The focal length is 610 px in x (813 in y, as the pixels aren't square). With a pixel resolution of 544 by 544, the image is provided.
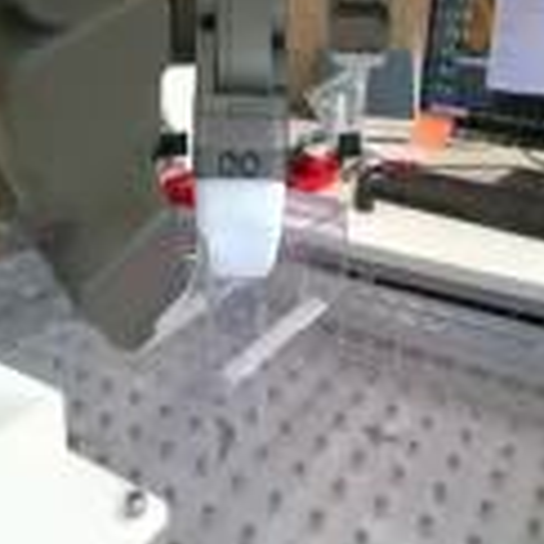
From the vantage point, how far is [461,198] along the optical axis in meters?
0.987

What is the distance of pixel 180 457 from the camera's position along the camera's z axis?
35.5cm

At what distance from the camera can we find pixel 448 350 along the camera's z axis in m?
0.453

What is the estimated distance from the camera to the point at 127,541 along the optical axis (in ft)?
0.994

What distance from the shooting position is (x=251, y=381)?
419 mm

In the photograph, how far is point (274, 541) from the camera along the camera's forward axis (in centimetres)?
30.2

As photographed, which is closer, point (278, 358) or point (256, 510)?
point (256, 510)

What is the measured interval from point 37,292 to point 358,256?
447 millimetres

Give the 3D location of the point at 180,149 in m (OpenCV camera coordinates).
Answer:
(-0.179, -0.186, 1.234)

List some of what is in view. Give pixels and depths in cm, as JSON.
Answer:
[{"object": "keyboard", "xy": [497, 207], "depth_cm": 94.1}]

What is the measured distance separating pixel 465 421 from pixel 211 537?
166mm

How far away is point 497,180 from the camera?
42.40 inches

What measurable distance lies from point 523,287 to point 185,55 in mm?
837

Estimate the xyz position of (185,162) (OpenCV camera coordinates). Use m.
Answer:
(-0.165, -0.160, 1.194)

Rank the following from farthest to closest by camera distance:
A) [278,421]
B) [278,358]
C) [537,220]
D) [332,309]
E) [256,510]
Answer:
[537,220] → [332,309] → [278,358] → [278,421] → [256,510]

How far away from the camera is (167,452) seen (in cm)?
35.9

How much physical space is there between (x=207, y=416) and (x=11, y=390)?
0.120 meters

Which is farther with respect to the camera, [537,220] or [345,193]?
[345,193]
